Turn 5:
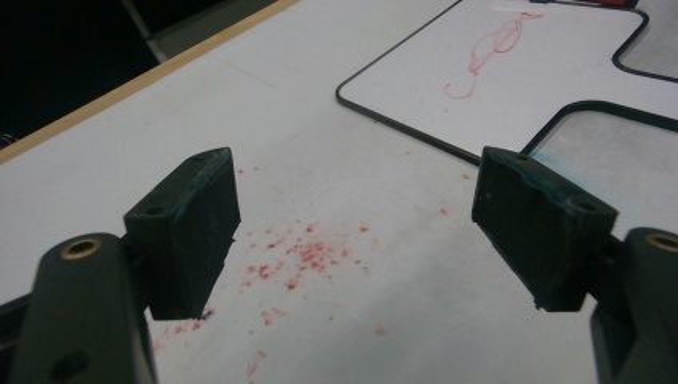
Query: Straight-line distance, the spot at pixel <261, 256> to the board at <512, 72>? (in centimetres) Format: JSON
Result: {"value_cm": 22.1}
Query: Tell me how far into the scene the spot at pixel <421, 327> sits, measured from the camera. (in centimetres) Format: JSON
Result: {"value_cm": 15.5}
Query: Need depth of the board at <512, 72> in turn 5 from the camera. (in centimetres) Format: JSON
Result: {"value_cm": 25.5}
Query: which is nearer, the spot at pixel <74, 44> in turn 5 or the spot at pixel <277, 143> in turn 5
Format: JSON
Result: {"value": "spot at pixel <277, 143> in turn 5"}
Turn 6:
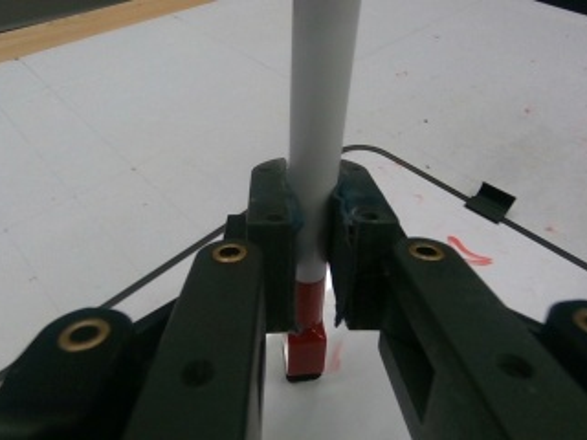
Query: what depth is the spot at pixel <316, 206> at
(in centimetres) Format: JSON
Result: {"value_cm": 9.0}
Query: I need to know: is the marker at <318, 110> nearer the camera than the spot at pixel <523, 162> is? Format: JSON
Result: {"value": true}
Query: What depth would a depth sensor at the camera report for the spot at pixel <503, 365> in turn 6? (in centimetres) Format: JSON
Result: {"value_cm": 4.9}
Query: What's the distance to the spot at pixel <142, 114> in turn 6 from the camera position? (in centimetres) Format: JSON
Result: {"value_cm": 22.7}
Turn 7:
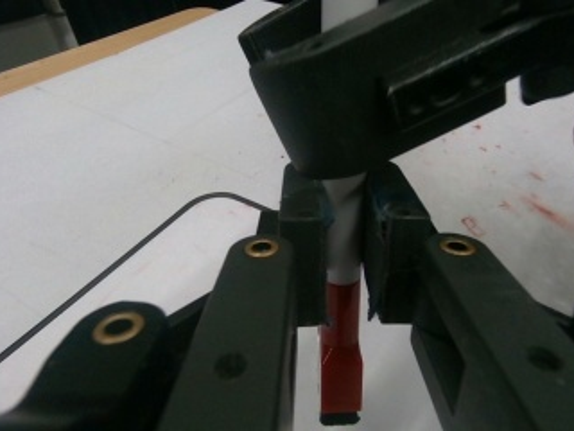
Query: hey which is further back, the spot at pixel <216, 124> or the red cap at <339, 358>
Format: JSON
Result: {"value": "spot at pixel <216, 124>"}
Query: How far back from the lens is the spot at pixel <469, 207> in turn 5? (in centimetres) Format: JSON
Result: {"value_cm": 19.2}
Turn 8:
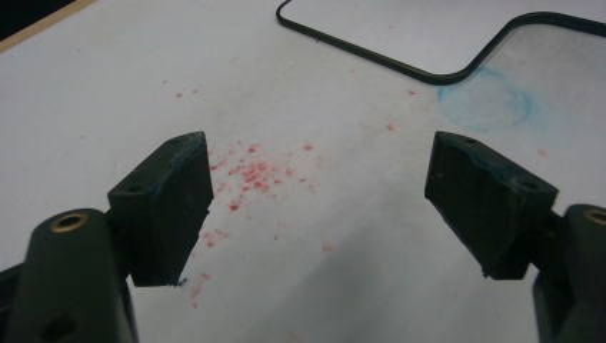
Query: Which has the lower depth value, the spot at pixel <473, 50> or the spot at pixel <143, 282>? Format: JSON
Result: {"value": "spot at pixel <143, 282>"}
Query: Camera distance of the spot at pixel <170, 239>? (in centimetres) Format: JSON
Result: {"value_cm": 8.1}
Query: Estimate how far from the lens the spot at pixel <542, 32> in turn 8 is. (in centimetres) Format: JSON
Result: {"value_cm": 18.6}
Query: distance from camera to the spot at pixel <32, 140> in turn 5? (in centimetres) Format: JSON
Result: {"value_cm": 40.6}
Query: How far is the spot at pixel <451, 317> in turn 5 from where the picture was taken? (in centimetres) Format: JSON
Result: {"value_cm": 15.5}
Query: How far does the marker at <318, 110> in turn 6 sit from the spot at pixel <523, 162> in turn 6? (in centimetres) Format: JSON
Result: {"value_cm": 18.2}
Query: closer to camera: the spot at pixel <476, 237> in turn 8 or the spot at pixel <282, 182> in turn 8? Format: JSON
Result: {"value": "spot at pixel <476, 237> in turn 8"}
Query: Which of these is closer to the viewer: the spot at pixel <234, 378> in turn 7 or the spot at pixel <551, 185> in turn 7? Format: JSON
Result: {"value": "spot at pixel <234, 378> in turn 7"}
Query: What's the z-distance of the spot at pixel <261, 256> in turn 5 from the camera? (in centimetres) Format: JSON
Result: {"value_cm": 20.1}
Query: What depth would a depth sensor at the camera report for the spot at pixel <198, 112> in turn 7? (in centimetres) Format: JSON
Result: {"value_cm": 29.2}
